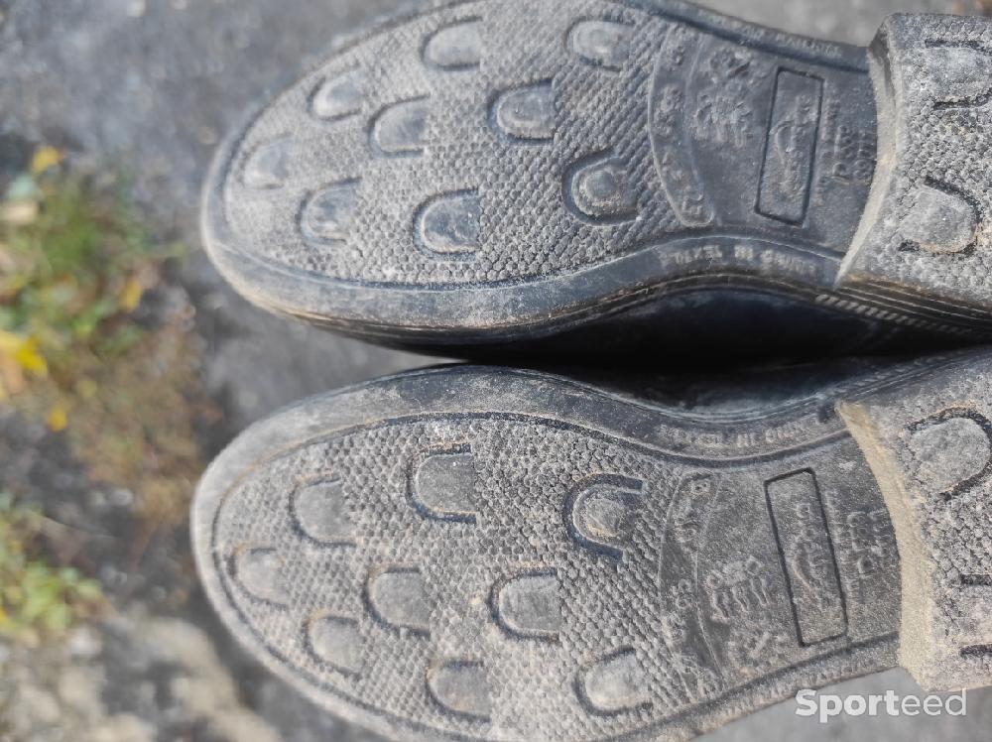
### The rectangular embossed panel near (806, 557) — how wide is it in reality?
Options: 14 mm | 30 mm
14 mm

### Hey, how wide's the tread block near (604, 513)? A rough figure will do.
22 mm.

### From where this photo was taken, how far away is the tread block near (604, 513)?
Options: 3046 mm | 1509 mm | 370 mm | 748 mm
370 mm

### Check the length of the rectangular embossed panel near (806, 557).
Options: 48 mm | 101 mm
48 mm

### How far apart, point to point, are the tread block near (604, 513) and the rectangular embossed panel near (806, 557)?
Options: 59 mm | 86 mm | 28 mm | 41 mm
59 mm

